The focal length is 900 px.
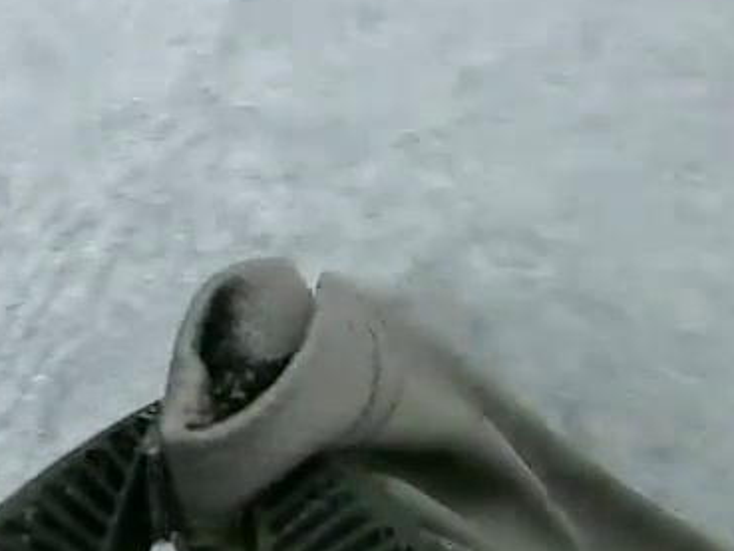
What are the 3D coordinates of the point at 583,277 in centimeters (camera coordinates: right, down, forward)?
(7.3, 0.1, 32.3)

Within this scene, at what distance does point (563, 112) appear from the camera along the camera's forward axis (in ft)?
1.077

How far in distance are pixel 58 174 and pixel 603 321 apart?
189mm

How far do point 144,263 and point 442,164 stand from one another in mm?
107

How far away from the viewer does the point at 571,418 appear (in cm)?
31.2

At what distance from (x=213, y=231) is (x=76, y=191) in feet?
0.153

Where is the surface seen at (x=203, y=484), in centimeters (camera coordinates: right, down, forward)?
(-2.1, 2.7, 11.4)

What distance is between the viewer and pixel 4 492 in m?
0.265

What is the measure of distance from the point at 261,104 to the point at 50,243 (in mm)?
84

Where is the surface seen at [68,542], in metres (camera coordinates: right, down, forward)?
(-0.032, 0.029, 0.095)

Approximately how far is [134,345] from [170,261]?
0.029 meters

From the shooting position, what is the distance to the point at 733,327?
0.331 meters

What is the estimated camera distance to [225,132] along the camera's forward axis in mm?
298

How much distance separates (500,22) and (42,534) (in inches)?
10.72

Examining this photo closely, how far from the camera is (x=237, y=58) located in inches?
11.92

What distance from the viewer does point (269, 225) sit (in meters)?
0.297

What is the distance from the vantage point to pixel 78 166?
0.285m

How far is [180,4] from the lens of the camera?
301 millimetres
